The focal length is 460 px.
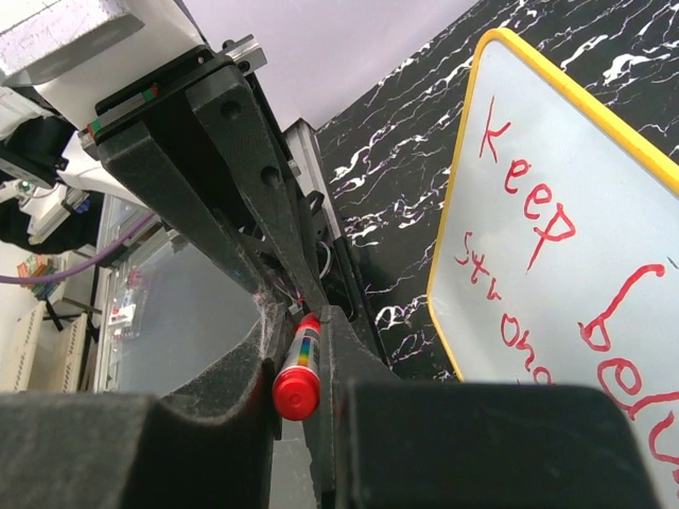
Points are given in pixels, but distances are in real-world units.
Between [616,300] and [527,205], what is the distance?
2.96 inches

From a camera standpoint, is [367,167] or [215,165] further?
[367,167]

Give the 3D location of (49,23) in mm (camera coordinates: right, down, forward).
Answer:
(-76, -61, 119)

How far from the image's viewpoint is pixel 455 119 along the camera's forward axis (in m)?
0.584

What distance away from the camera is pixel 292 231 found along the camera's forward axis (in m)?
0.202

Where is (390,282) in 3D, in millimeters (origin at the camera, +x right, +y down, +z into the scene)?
(59, 33, 535)

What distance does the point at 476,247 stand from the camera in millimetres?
333

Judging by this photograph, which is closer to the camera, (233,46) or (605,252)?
(233,46)

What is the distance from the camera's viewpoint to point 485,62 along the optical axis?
276 mm

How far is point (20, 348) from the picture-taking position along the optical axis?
208.4 centimetres

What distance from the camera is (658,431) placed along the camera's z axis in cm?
19.5

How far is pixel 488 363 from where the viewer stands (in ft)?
1.147

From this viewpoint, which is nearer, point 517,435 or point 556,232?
point 517,435

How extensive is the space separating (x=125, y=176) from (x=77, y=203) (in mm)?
1309

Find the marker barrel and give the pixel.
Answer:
[301,362]

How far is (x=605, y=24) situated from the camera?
1.669 feet

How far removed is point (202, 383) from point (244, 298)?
62.1 centimetres
